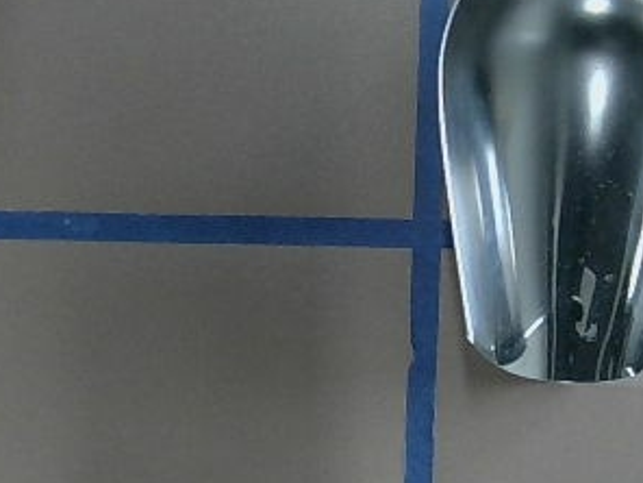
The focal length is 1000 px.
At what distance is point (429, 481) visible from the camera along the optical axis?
0.340 m

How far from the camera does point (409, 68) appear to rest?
354mm

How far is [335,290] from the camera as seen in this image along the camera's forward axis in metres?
0.350

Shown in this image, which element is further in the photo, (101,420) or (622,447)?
(101,420)

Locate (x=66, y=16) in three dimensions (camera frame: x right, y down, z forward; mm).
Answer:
(-90, -79, 370)

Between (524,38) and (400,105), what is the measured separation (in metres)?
0.056

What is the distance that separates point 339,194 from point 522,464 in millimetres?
113

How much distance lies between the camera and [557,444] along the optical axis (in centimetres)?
33.6

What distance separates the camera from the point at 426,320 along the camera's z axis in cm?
34.6

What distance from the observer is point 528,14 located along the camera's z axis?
0.311 meters

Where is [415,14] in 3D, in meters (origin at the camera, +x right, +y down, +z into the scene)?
(0.033, -0.078, 0.355)

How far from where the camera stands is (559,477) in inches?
13.18

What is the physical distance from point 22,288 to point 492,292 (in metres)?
0.166

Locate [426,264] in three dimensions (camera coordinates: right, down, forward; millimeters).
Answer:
(37, 8, 348)

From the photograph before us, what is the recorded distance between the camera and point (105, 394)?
358 mm

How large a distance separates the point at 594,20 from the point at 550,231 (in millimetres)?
66

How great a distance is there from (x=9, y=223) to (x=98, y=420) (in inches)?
3.03

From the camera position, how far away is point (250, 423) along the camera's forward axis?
350mm

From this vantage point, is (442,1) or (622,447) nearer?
(622,447)

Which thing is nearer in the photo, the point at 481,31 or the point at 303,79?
the point at 481,31
